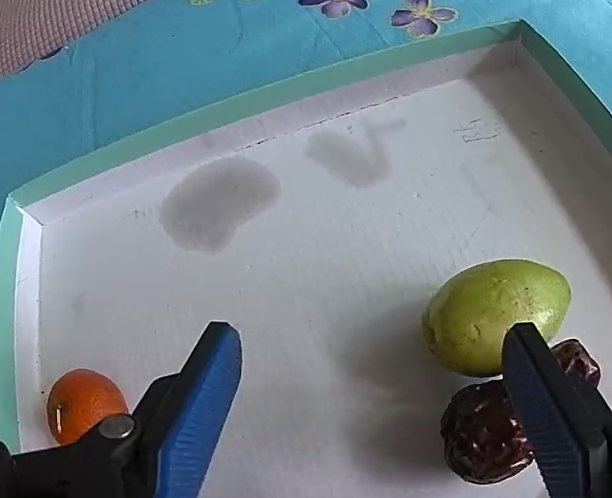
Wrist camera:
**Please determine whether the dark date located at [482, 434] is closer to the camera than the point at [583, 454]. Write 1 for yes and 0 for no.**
0

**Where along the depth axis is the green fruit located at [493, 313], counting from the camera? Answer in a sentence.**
From the viewpoint of this photo, the green fruit located at [493, 313] is 14.5 cm away.

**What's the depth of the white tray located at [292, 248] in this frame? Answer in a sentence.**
The camera sees the white tray located at [292, 248] at a depth of 21.2 cm.

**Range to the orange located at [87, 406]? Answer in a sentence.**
The orange located at [87, 406] sits 16.6 cm from the camera.

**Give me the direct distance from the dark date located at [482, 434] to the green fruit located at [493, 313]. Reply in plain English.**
Straight-line distance, the dark date located at [482, 434] to the green fruit located at [493, 313]: 3.9 cm.

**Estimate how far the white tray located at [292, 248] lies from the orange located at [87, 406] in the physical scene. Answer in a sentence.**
The white tray located at [292, 248] lies at a distance from the orange located at [87, 406] of about 11.0 cm.

